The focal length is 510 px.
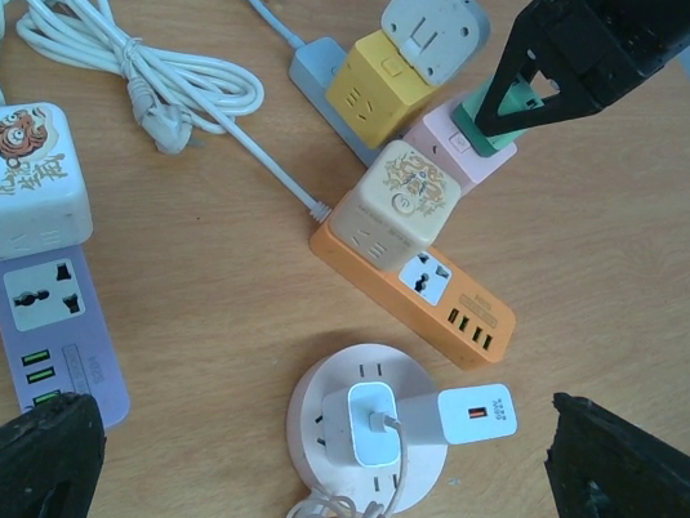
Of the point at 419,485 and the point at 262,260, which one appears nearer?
the point at 419,485

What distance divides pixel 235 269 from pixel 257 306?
2.9cm

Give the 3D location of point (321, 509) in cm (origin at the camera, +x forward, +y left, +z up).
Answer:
(28.6, 1.3, -14.1)

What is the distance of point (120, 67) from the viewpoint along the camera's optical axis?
339mm

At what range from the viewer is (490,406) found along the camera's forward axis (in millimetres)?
289

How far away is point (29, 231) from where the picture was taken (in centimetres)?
23.7

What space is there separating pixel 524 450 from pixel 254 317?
0.222 meters

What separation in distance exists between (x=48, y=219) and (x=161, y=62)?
0.531 feet

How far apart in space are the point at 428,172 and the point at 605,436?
254 millimetres

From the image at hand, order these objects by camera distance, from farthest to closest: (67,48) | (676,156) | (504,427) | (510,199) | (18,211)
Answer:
(676,156) > (510,199) > (67,48) > (504,427) > (18,211)

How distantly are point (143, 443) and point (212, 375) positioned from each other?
5.4 centimetres

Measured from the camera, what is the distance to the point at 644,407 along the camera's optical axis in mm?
442

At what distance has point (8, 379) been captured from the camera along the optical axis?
0.876 feet

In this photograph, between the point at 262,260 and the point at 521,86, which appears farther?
the point at 262,260

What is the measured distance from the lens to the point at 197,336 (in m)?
0.316

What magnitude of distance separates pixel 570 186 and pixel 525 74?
0.252 metres

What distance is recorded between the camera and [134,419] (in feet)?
0.936

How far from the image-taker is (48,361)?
25.2 centimetres

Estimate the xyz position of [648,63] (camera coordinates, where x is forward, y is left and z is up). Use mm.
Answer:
(241, -143, 92)

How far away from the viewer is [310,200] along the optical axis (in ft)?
1.215

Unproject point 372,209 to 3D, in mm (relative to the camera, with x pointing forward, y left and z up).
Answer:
(298, -16, 29)

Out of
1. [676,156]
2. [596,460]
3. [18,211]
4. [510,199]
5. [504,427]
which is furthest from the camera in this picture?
[676,156]

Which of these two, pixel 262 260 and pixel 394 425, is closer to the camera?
pixel 394 425
